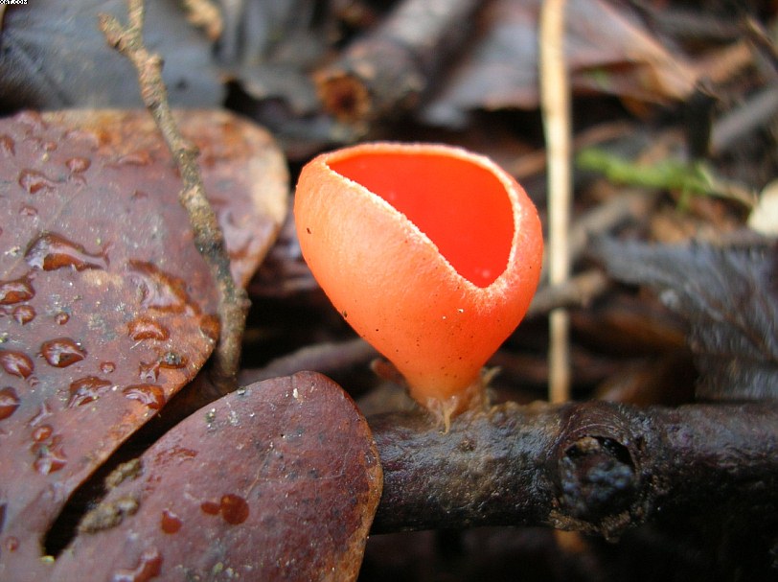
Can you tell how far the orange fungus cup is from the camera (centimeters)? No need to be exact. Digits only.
9
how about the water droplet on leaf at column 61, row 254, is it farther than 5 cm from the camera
yes
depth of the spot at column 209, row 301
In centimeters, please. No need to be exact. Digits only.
10
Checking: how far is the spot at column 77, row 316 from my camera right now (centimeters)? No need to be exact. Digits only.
9
